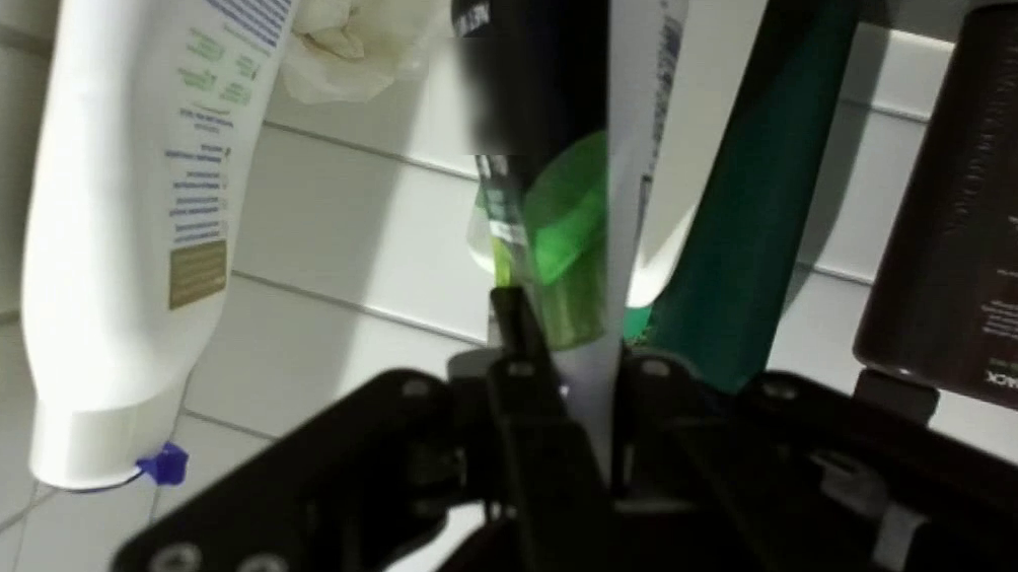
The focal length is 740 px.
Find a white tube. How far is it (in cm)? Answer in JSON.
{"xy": [650, 49], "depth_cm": 13.4}
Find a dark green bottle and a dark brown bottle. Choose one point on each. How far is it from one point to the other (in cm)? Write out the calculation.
Dark green bottle: at (769, 191), depth ≈ 24.5 cm
Dark brown bottle: at (970, 220), depth ≈ 26.5 cm
Offset in the image plane ≈ 8.2 cm
Depth offset = 26.5 - 24.5 = 2.0 cm
Total distance = sqrt(offset in the image plane^2 + depth offset^2) = sqrt(8.2^2 + 2.0^2) = 8.4 cm
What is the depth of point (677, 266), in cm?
25.2
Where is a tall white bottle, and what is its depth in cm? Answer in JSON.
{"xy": [130, 161], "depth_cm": 17.0}
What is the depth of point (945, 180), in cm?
27.1
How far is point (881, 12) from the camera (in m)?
0.298
